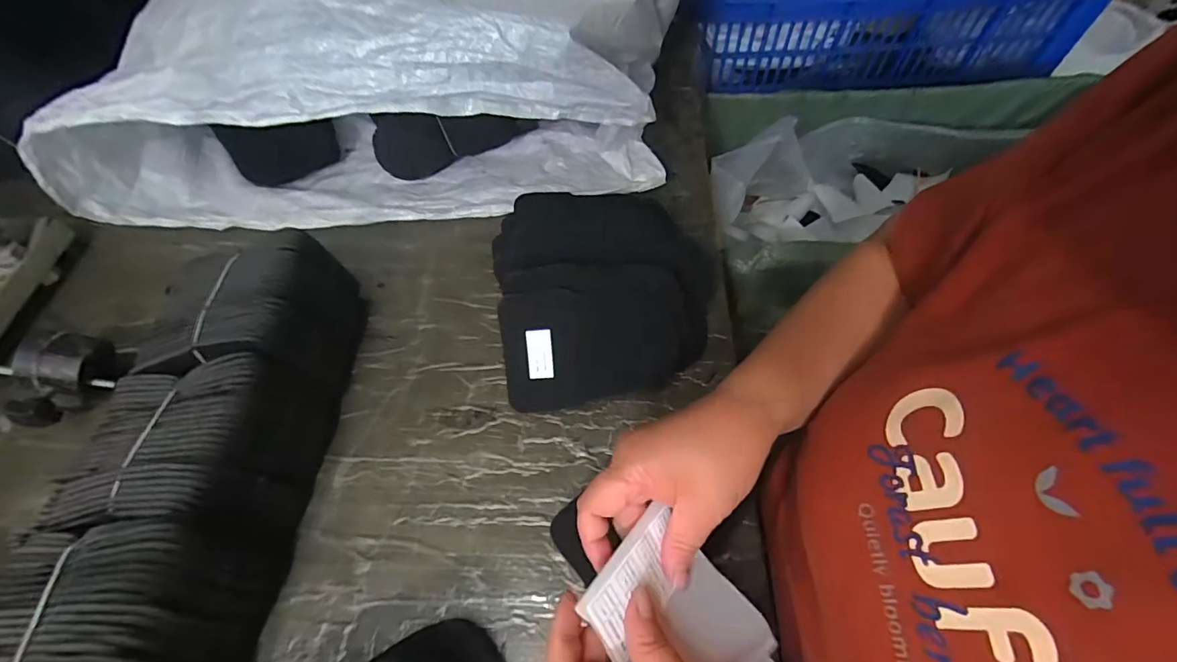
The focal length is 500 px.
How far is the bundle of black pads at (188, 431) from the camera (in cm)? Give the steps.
Edges: (37, 523), (338, 401)
True span ≈ 25.1 cm
Span in pixels = √((338 - 37)² + (523 - 401)²) = 325 px
Distance = focal length × true span / span in pixels = 500 × 25.1 / 325 = 38.6 cm
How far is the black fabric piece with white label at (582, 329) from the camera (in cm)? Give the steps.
Edges: (500, 334), (690, 334)
True span ≈ 16.4 cm
Span in pixels = 690 - 500 = 190 px
Distance = focal length × true span / span in pixels = 500 × 16.4 / 190 = 43.2 cm
